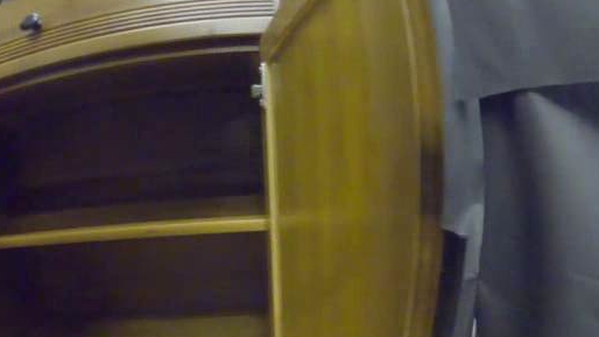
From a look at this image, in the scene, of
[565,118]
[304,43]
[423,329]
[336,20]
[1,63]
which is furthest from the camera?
[565,118]

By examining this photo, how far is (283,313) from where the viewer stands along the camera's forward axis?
1.127 ft

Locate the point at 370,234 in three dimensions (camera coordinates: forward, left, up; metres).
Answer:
(0.148, -0.029, -0.030)

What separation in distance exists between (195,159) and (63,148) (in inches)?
10.22

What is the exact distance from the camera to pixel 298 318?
0.275 metres

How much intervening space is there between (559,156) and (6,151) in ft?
3.573

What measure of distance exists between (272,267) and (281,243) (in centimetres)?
4.6

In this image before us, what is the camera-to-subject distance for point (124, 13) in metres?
0.354

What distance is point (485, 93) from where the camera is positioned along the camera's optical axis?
2.845ft

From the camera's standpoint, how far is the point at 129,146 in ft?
2.029

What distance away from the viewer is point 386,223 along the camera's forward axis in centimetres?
13.3

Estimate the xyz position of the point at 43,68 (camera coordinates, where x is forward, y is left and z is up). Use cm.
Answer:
(33.9, 27.5, 15.4)

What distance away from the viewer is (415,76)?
4.39 inches

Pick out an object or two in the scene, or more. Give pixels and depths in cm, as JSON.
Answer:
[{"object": "brown wooden shoe cabinet", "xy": [105, 16], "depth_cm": 35.0}]

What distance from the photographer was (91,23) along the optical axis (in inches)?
13.68

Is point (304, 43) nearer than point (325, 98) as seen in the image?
No

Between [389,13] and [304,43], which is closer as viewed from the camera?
[389,13]

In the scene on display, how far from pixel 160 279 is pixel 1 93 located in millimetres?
491
